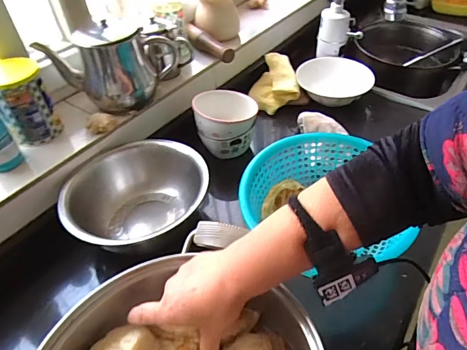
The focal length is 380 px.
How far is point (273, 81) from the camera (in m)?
0.846
